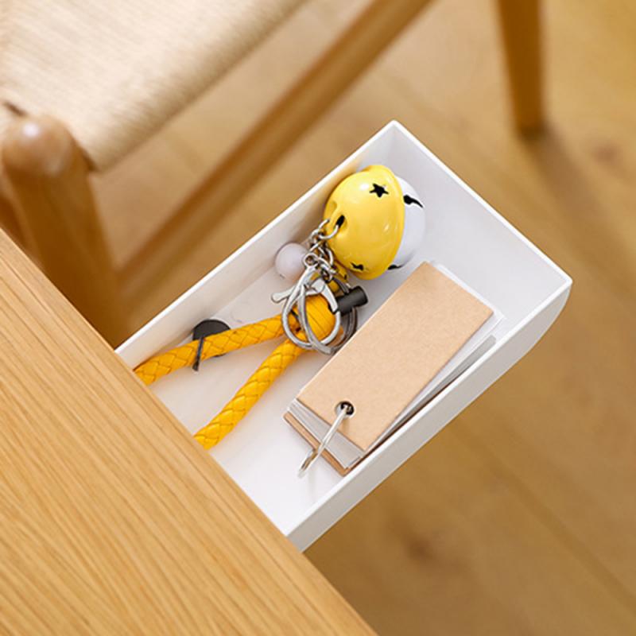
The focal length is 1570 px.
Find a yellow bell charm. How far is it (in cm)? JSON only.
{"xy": [366, 221], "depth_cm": 72.6}
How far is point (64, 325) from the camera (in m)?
0.56
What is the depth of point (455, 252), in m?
0.77
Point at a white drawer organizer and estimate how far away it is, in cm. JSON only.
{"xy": [248, 303], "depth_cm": 76.3}
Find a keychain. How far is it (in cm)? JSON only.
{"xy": [318, 287], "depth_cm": 73.8}
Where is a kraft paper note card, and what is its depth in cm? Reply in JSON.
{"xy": [394, 363], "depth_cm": 70.4}
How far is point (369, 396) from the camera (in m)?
0.70
